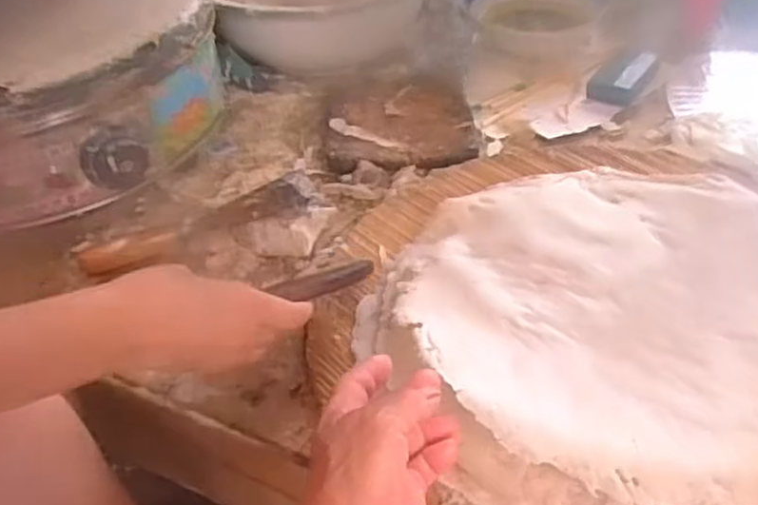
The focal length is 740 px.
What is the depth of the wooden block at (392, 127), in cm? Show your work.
Opposite edges: (323, 131), (474, 122)
Actual span ≈ 15.4 cm
Span in the image = √((474 − 323)² + (131 − 122)²) = 151 px
Depth = focal length × actual span / span in the image = 740 × 15.4 / 151 = 75.5 cm
